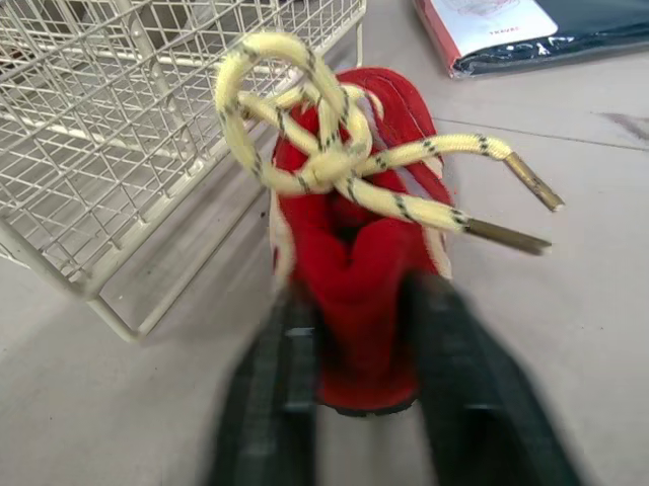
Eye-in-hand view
Q: farther from camera: the spot at pixel [113, 422] or the spot at pixel [45, 308]?
A: The spot at pixel [45, 308]
Q: From the camera, how far is the spot at pixel [634, 368]?
A: Around 4.4 in
Q: Determine whether the spot at pixel [26, 252] is positioned at a distance of less than 7.3 in from the camera. (Y/N)
A: Y
Q: How much farther into the scene does the spot at pixel [178, 324] lie than the spot at pixel [170, 414]?
A: Around 0.8 in
Q: I want to know how far the spot at pixel [382, 336] is from the camera.
A: Around 3.1 in
Q: Let me check the distance from the spot at pixel [178, 324] to the spot at pixel [26, 252].
A: Around 2.1 in
